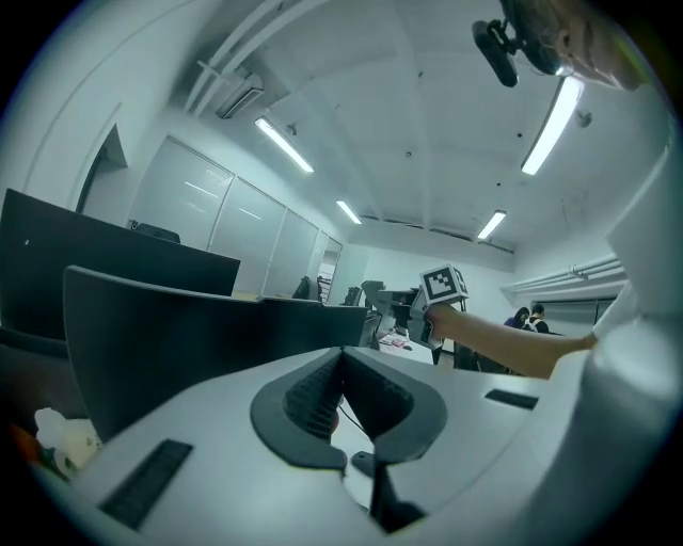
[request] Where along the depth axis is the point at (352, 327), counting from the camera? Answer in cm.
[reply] 39 centimeters.
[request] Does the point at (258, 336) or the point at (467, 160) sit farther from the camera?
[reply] The point at (467, 160).
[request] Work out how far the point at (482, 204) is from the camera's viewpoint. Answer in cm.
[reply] 274 centimeters.
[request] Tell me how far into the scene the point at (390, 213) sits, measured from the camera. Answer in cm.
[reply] 492 centimeters.
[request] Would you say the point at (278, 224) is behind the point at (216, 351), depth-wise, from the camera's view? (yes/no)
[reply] Yes.
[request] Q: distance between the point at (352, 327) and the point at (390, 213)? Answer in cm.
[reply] 518 centimeters.
